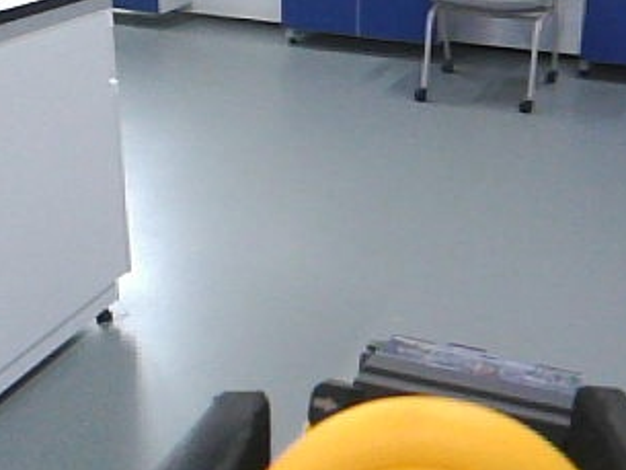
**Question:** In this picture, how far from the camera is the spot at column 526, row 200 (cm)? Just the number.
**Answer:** 307.4

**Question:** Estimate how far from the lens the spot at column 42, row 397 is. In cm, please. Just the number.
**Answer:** 212.5

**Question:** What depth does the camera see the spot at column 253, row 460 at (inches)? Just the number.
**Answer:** 4.2

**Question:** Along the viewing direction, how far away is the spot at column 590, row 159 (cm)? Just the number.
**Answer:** 343.1

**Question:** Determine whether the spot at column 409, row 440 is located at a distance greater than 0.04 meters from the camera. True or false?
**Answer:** True

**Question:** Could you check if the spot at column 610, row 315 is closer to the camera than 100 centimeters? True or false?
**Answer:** False

